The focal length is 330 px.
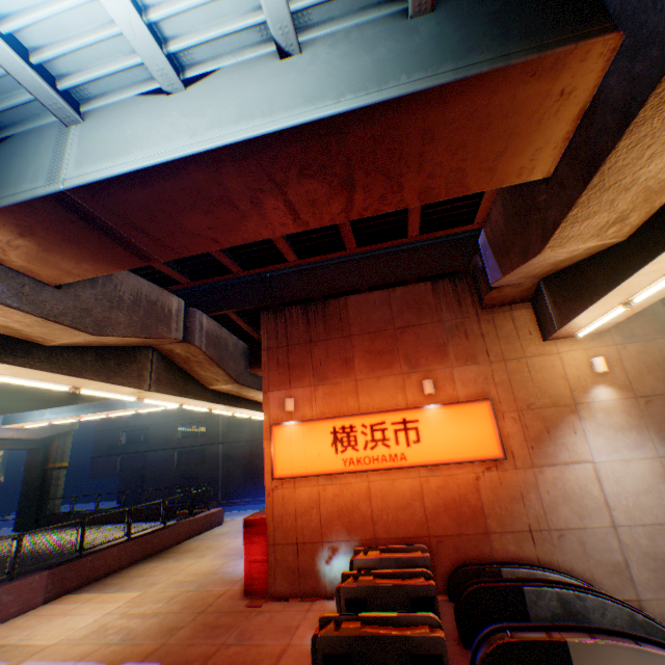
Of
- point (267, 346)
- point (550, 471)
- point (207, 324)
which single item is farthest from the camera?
point (207, 324)

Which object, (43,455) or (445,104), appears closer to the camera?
(445,104)

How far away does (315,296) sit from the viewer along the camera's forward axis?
12320 mm

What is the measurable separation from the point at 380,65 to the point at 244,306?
9622 millimetres

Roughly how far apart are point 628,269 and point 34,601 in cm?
1800

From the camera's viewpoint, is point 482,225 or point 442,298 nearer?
point 482,225

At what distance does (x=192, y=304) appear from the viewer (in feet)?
43.1

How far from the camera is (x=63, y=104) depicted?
4844 millimetres

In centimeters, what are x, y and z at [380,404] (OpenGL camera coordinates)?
(151, -225, -1038)

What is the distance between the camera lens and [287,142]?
4395mm

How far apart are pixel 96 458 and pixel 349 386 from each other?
140 feet

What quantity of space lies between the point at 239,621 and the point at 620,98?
12.0 m

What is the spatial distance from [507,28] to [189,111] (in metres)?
4.16

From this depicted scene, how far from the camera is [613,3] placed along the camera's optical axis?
11.7 ft

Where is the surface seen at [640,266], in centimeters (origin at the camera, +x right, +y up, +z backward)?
(527, 113, -569)

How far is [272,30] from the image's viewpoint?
4.25 m

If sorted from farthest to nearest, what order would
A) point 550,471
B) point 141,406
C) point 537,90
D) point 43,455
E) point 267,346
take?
1. point 43,455
2. point 141,406
3. point 267,346
4. point 550,471
5. point 537,90

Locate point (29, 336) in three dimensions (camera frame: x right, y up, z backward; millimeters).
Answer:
(-6786, -81, -7449)

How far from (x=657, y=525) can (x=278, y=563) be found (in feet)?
32.2

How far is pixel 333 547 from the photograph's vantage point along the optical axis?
9469 millimetres

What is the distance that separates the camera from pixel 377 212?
19.3 feet

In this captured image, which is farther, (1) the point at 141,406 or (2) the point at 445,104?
(1) the point at 141,406

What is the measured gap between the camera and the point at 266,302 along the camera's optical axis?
12.5 m
